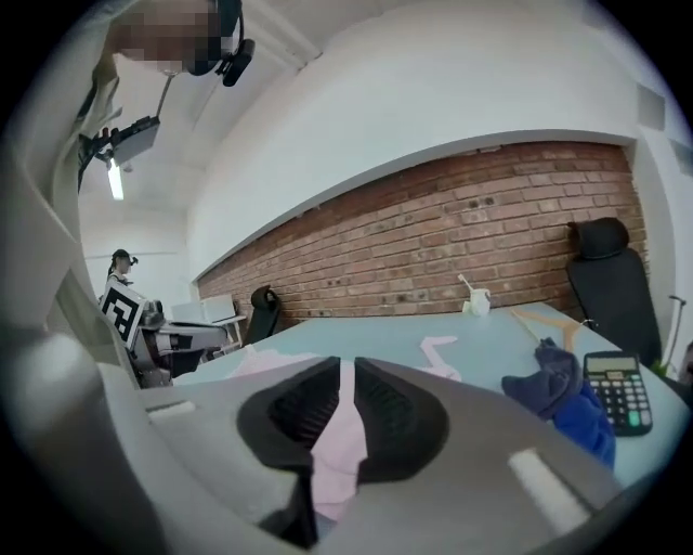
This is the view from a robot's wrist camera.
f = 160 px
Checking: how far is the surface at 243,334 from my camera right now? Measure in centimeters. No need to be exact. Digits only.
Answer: 160
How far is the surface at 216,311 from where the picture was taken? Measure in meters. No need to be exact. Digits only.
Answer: 1.42
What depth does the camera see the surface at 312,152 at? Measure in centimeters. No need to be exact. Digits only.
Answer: 76
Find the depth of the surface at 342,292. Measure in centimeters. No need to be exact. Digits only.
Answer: 91
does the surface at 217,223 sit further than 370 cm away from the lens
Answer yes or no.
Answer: no
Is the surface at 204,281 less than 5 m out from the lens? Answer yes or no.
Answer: yes
